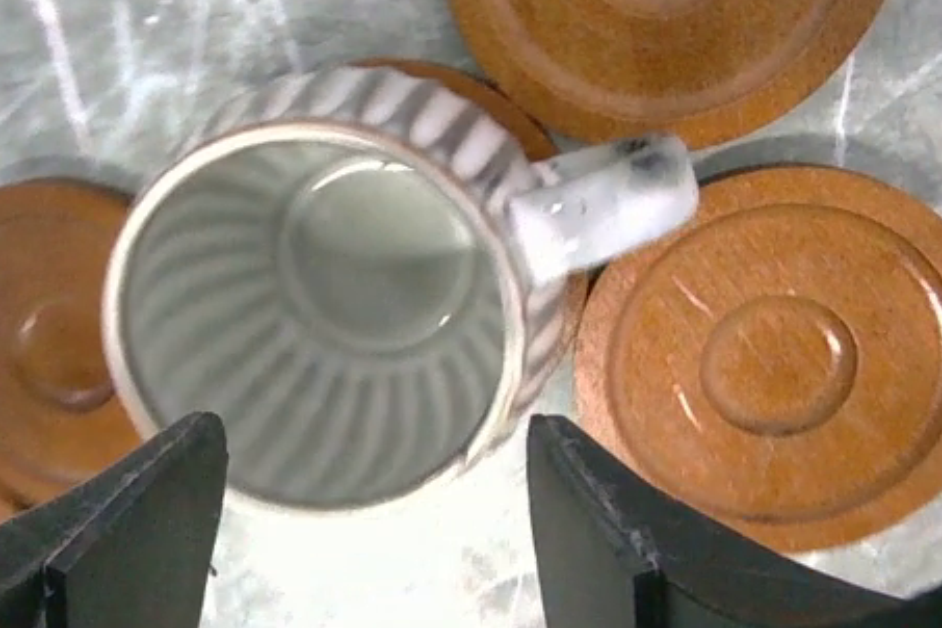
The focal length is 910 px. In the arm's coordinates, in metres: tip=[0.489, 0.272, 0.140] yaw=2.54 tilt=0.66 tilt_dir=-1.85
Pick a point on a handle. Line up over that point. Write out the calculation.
Handle: at (616, 196)
Spot straight below the gripper: (479, 294)
Gap right in the picture ≈ 0.036 m
Gap up in the picture ≈ 0.034 m
Picture right, in the arm's axes = (cos(yaw), sin(yaw)) = (cos(2.54), sin(2.54)) = (-0.824, 0.566)
Picture up, in the arm's axes = (-sin(yaw), cos(yaw)) = (-0.566, -0.824)
Move = gap right * picture right + gap up * picture up = 0.036 * (-0.824, 0.566) + 0.034 * (-0.566, -0.824) = (-0.049, -0.008) m
New position = tip + move = (0.489, 0.272) + (-0.049, -0.008) = (0.440, 0.264) m
Length of the move = sqrt((-0.049)^2 + (-0.008)^2) = 0.050 m
Already lined up (within 0.02 m)? 0.050 >= 0.02, so no
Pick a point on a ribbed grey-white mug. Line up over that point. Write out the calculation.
Ribbed grey-white mug: at (352, 246)
Spot straight below the gripper: (479, 294)
Gap right in the picture ≈ -0.038 m
Gap up in the picture ≈ 0.011 m
Picture right, in the arm's axes = (cos(yaw), sin(yaw)) = (cos(2.54), sin(2.54)) = (-0.824, 0.566)
Picture up, in the arm's axes = (-sin(yaw), cos(yaw)) = (-0.566, -0.824)
Move = gap right * picture right + gap up * picture up = -0.038 * (-0.824, 0.566) + 0.011 * (-0.566, -0.824) = (0.025, -0.031) m
New position = tip + move = (0.489, 0.272) + (0.025, -0.031) = (0.514, 0.241) m
Length of the move = sqrt(0.025^2 + (-0.031)^2) = 0.040 m
Already lined up (within 0.02 m)? 0.040 >= 0.02, so no
